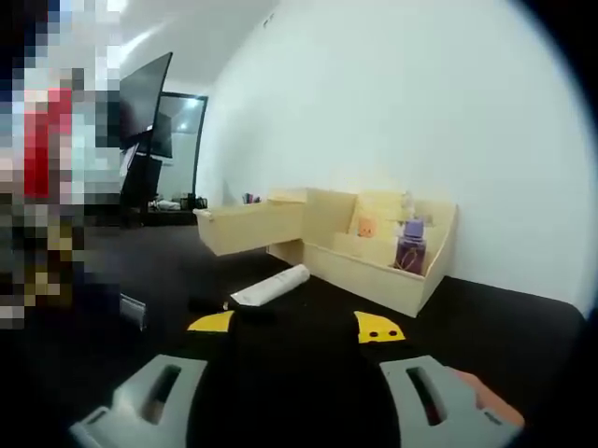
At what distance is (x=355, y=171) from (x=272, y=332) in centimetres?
43.8

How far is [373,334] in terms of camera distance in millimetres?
80

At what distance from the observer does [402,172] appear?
15.24 inches

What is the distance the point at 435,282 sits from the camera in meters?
0.237

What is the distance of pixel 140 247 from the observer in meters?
0.379

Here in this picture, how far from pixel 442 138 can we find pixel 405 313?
347 mm

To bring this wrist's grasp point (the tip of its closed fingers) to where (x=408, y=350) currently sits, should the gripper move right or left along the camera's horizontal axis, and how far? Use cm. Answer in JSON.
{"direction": "right", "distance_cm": 3.6}

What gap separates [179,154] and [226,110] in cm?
120.9

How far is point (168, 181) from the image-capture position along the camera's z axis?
2.109 metres

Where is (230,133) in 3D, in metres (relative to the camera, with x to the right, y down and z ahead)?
(-0.476, -0.641, 1.247)

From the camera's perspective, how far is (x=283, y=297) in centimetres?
24.5

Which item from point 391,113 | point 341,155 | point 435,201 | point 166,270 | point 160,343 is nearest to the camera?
point 160,343

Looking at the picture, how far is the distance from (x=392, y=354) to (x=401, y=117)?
1.561 feet

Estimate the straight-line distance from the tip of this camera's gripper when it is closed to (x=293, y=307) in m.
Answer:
0.106

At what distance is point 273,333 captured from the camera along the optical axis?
0.548 feet

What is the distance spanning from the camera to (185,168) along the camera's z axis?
7.206 feet

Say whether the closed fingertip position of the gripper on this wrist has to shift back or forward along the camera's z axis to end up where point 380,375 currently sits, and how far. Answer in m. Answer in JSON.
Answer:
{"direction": "back", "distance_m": 0.077}

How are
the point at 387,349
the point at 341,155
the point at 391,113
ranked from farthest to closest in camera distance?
1. the point at 341,155
2. the point at 391,113
3. the point at 387,349

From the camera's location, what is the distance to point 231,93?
130.0 cm

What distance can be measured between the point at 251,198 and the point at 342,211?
503mm

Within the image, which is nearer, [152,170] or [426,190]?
[426,190]

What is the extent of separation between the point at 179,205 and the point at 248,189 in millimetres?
725

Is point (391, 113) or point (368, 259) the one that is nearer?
point (368, 259)

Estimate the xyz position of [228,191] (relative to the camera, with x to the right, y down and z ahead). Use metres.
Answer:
(-0.456, -0.207, 1.247)

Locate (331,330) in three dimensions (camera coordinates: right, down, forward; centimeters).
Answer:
(3.4, 10.9, 17.5)

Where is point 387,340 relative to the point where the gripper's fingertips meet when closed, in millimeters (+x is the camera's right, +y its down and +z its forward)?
(30, -1, -55)

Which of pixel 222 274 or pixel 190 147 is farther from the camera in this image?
pixel 190 147
